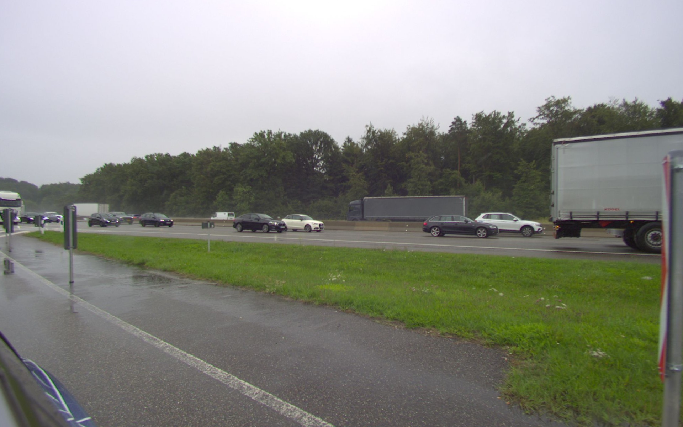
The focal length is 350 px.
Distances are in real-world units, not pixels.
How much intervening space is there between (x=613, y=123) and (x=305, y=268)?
271 ft

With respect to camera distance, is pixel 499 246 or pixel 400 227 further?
pixel 400 227

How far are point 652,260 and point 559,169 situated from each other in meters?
4.72

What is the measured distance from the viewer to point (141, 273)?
10877mm

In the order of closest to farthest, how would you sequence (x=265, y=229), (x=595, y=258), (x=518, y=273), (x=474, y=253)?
(x=518, y=273) < (x=595, y=258) < (x=474, y=253) < (x=265, y=229)

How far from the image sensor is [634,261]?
8.51 m

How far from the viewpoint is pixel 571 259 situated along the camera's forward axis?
921cm

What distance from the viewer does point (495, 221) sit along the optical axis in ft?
81.9

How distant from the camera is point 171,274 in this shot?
9394mm

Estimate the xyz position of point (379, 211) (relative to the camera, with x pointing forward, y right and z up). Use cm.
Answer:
(4865, 594, 4)

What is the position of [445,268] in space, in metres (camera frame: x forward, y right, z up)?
(9.12, 2.80, -1.41)

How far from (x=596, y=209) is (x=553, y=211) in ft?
4.19

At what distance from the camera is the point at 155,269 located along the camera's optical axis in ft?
32.6

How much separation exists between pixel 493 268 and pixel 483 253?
237 centimetres

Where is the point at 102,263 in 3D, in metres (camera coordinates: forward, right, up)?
(11.42, -7.51, -1.60)

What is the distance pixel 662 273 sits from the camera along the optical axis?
7.55m

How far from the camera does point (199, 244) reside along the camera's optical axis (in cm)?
1569

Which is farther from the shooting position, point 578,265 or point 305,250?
point 305,250

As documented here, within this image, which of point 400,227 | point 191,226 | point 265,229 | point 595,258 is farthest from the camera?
point 191,226

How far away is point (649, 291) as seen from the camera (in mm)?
6745

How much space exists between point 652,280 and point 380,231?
2551 cm

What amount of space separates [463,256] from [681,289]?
463 centimetres

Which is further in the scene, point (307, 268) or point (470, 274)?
point (307, 268)
